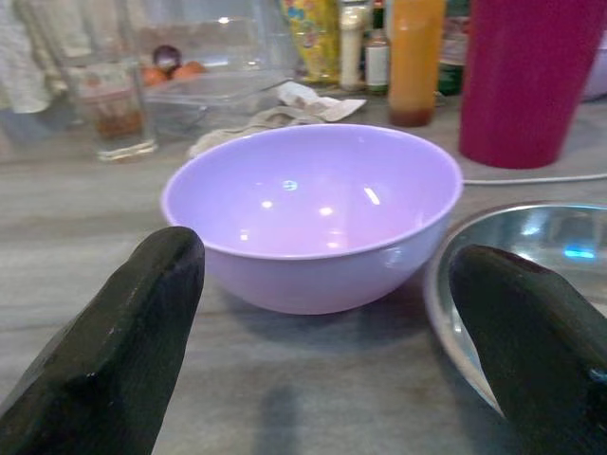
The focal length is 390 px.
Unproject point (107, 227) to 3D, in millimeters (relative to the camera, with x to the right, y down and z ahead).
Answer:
(-151, 0, 291)

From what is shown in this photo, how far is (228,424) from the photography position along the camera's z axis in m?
0.151

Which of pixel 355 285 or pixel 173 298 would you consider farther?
pixel 355 285

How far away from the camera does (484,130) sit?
318 mm

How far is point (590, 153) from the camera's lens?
32.8 centimetres

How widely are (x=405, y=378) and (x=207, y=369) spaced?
8.7cm

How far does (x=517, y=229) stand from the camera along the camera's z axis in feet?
0.646

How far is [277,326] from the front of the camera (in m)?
0.190

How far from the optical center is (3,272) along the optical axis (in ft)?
0.831

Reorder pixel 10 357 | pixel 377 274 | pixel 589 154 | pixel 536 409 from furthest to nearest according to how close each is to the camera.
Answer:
pixel 589 154 > pixel 10 357 > pixel 377 274 > pixel 536 409

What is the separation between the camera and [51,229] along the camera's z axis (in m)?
0.298

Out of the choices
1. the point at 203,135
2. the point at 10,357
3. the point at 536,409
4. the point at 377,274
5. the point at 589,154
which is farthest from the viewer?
the point at 203,135

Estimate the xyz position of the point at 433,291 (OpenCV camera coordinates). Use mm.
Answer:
(53, 27, 162)

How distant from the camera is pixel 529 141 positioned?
30.7cm

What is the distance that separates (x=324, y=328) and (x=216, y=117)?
1.001ft

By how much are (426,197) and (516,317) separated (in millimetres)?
129

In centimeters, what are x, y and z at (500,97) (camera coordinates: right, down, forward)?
(15.0, -10.2, 29.8)

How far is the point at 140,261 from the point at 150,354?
0.019 meters

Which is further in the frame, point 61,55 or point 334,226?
point 61,55

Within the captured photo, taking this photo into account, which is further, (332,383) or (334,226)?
(334,226)

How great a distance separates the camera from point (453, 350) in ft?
0.446

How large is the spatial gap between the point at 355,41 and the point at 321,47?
0.204 ft

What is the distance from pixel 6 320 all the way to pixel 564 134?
410mm
